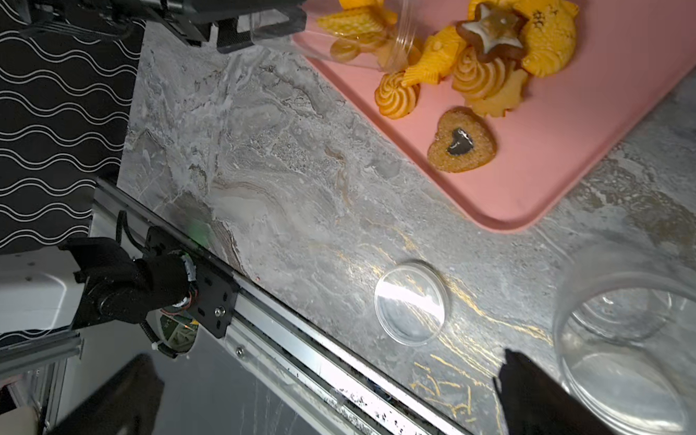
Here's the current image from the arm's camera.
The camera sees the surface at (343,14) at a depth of 9.8 inches.
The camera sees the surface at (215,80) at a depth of 17.8 inches.
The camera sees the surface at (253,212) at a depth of 16.7 inches.
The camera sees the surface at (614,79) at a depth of 9.4 inches.
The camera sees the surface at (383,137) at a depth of 12.5 inches.
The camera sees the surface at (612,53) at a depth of 9.4 inches.
